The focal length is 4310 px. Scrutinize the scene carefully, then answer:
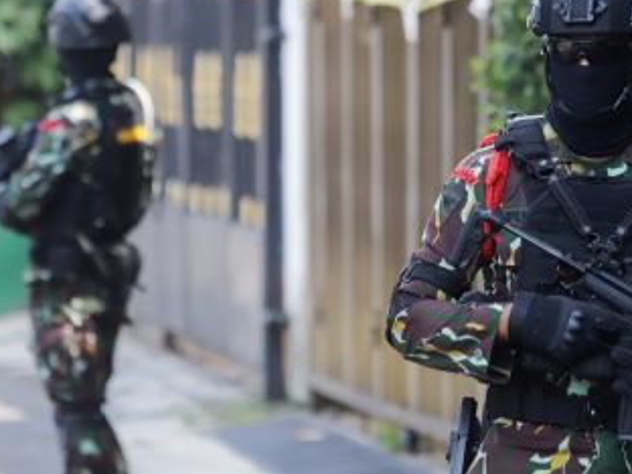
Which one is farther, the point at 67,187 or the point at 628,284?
the point at 67,187

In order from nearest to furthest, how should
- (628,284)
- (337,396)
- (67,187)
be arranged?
(628,284) → (67,187) → (337,396)

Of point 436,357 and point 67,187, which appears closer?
point 436,357

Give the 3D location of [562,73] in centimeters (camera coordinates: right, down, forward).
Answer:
(49, -32, 859)

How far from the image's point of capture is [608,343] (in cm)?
816

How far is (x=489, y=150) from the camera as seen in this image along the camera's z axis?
880cm

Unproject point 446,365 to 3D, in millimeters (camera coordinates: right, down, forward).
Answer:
(258, 254, 8522)

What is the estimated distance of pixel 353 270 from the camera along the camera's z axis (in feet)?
65.3

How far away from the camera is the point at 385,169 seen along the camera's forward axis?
62.5ft

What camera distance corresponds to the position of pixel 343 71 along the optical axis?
20.1m

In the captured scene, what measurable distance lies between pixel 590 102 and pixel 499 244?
357mm

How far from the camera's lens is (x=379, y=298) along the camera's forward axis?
1931 centimetres

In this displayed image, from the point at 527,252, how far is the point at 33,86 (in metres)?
19.9

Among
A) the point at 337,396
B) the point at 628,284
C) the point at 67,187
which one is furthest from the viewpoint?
the point at 337,396

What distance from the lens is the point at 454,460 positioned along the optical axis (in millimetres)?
8733

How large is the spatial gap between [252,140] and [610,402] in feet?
44.9

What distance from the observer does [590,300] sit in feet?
27.8

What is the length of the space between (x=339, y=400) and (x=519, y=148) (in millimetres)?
11706

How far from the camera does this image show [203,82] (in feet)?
77.2

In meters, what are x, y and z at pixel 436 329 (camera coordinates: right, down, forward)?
(0.24, 0.18, 8.48)

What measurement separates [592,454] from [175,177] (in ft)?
53.4

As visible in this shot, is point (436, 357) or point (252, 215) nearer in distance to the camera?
point (436, 357)

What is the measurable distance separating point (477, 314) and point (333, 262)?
11998mm
